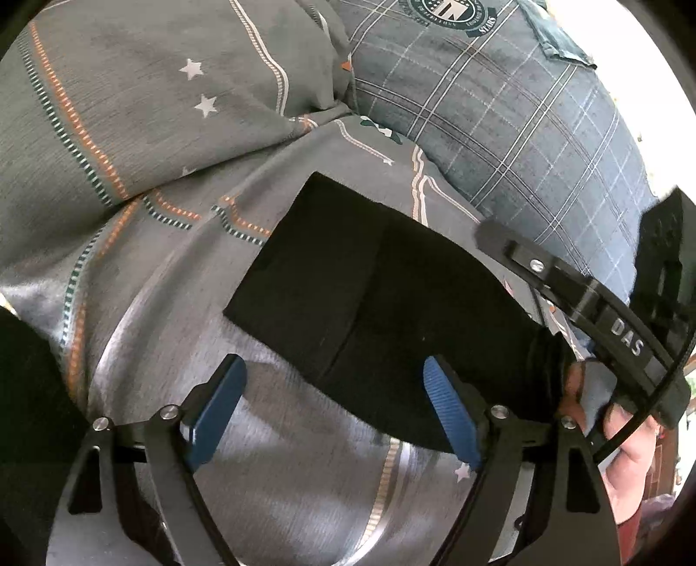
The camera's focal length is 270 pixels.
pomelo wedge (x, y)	no pomelo wedge in this image
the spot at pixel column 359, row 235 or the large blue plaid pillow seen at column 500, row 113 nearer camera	the spot at pixel column 359, row 235
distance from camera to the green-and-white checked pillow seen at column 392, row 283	not in this picture
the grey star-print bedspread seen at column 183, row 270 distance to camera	117 millimetres
